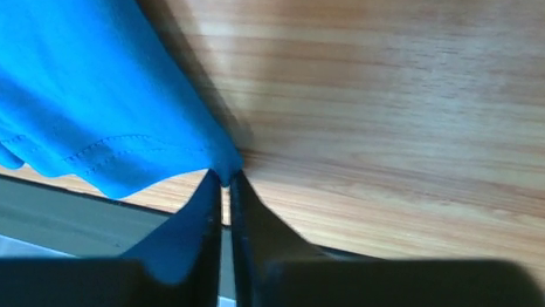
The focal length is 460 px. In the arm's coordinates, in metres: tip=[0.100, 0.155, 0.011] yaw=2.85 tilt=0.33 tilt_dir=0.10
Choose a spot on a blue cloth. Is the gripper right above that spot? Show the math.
Blue cloth: pixel (7, 46)
Going straight down, the gripper lands at: (227, 175)
Offset right in the picture ≈ -0.056 m
Offset up in the picture ≈ 0.050 m
Picture right, in the arm's axes = (cos(yaw), sin(yaw)) = (cos(2.85), sin(2.85)) = (-0.958, 0.287)
Picture up, in the arm's axes = (-sin(yaw), cos(yaw)) = (-0.287, -0.958)
Move = offset right × picture right + offset up × picture up = -0.056 × (-0.958, 0.287) + 0.050 × (-0.287, -0.958) = (0.039, -0.064) m
Target = tip + move = (0.100, 0.155) + (0.039, -0.064) = (0.139, 0.091) m
Distance to move = √(0.039² + (-0.064)²) = 0.075 m
Lined up (within 0.02 m)? 0.075 ≥ 0.02, so no
